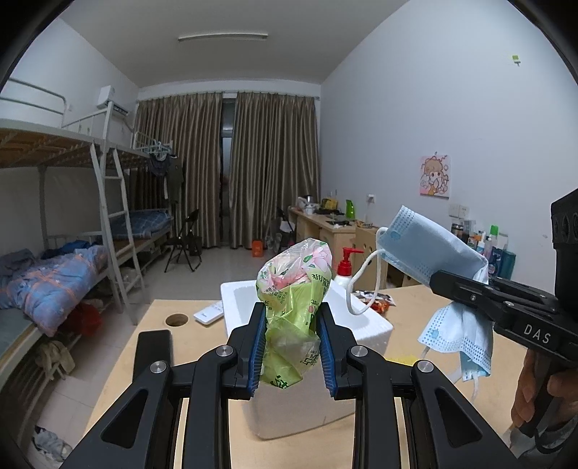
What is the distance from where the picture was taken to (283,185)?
363.1cm

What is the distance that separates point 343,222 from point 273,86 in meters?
2.940

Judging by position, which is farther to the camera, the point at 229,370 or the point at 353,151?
the point at 353,151

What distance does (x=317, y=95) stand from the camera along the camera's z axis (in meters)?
3.325

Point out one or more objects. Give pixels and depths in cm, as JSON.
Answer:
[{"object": "crumpled green plastic bag", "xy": [294, 285], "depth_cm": 11.4}, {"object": "white remote", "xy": [210, 313], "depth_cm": 49.3}]

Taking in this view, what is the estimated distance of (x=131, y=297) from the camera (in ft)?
6.006

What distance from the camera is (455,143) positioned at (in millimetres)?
1031

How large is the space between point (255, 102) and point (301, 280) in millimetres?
3993

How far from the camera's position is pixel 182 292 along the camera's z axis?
6.898 feet

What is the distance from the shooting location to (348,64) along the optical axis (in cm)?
222.1

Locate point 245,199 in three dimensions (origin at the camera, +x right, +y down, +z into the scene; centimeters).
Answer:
(-73.8, -84.1, 353.0)

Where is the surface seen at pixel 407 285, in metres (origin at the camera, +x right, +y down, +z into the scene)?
(0.552, 0.161, 0.934)

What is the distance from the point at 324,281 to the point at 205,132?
3888mm

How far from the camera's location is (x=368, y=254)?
1.168 metres

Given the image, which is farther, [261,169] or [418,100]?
[261,169]

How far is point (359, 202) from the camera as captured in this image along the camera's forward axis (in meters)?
2.411

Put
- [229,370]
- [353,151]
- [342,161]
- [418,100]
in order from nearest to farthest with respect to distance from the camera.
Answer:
[229,370], [418,100], [353,151], [342,161]

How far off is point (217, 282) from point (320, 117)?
10.608ft
